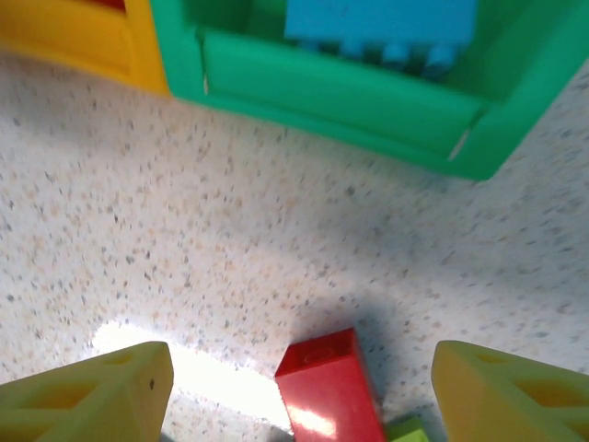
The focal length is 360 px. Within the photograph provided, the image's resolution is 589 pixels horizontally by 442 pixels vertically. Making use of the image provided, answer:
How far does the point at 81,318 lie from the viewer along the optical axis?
0.179 meters

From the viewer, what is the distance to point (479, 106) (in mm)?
105

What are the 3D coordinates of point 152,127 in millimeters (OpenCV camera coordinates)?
(-69, -47, 172)

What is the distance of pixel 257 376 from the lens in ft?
0.546

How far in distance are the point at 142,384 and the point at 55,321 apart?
138mm

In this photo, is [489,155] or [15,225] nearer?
[489,155]

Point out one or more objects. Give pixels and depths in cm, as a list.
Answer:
- loose red block (329, 392): 12.8 cm

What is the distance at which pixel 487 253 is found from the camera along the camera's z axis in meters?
0.151

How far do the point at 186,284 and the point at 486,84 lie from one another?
0.482ft

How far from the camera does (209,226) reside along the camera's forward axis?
16.8cm

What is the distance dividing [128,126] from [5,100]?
0.231ft

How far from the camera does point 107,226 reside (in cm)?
17.6

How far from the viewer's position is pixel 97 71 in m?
0.140

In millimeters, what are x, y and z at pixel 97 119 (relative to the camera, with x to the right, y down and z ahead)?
(-98, -52, 176)

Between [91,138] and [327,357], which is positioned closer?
[327,357]

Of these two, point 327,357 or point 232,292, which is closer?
point 327,357

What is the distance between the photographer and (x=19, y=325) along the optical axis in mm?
185

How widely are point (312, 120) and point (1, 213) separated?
173 mm
